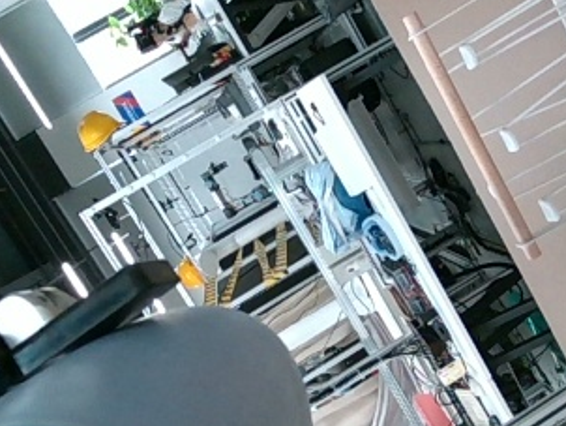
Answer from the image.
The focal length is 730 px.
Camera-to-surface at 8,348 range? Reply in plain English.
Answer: Maybe 208 millimeters.
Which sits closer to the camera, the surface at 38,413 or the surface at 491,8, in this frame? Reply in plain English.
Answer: The nearer one is the surface at 38,413.
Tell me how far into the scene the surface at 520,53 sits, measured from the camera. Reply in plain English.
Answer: Roughly 829 millimeters from the viewpoint.
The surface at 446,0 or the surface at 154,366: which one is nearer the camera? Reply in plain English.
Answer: The surface at 154,366 is closer.
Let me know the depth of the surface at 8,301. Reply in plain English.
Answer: Somewhere near 221 millimeters.
